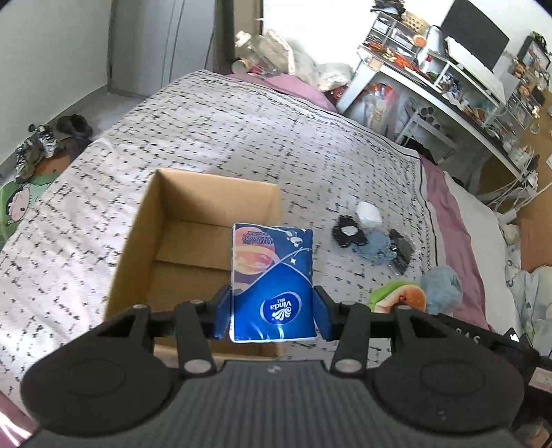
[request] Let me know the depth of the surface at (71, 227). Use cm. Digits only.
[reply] 28.8
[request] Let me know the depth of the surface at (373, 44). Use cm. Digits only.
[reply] 74.0
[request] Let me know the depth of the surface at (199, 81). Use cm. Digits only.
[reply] 61.8
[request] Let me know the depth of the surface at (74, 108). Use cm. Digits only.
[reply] 102.5
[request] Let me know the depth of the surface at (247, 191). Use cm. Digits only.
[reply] 30.5
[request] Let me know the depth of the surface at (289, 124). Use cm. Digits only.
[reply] 59.9
